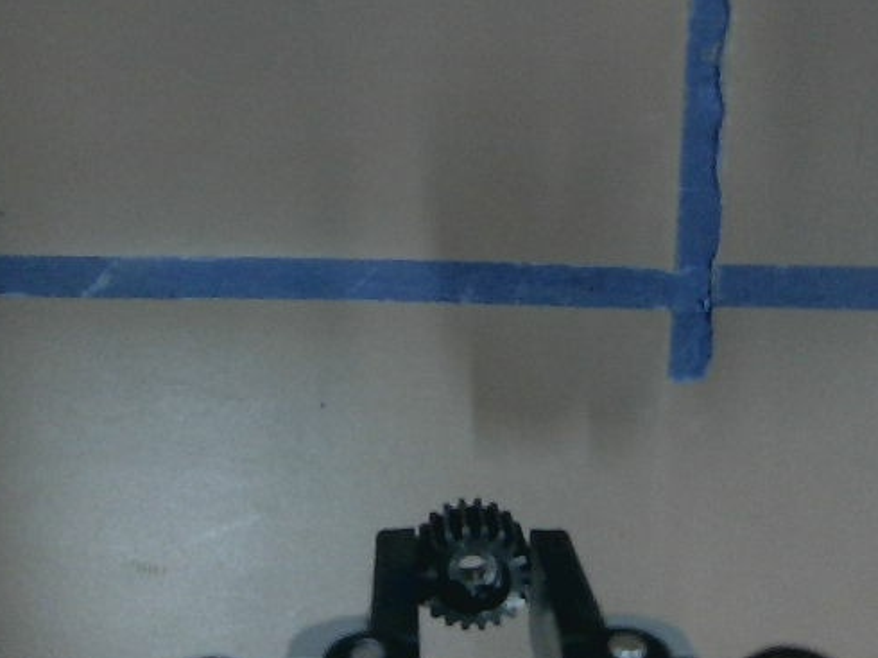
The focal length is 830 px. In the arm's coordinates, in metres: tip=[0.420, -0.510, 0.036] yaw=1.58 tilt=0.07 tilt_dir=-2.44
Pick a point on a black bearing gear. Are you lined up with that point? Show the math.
Black bearing gear: at (468, 567)
Spot straight below the gripper: (471, 583)
Offset right in the picture ~ 0.000 m
Offset up in the picture ~ 0.004 m
Picture right, in the arm's axes = (cos(yaw), sin(yaw)) = (cos(1.58), sin(1.58)) = (-0.009, 1.000)
Picture up, in the arm's axes = (-sin(yaw), cos(yaw)) = (-1.000, -0.009)
Move = offset right * picture right + offset up * picture up = 0.000 * (-0.009, 1.000) + 0.004 * (-1.000, -0.009) = (-0.004, 0.000) m
Goal = tip + move = (0.420, -0.510) + (-0.004, 0.000) = (0.416, -0.510) m
Length of the move = sqrt((-0.004)**2 + 0.000**2) = 0.004 m
Lined up (within 0.02 m)? 0.004 < 0.02, so yes
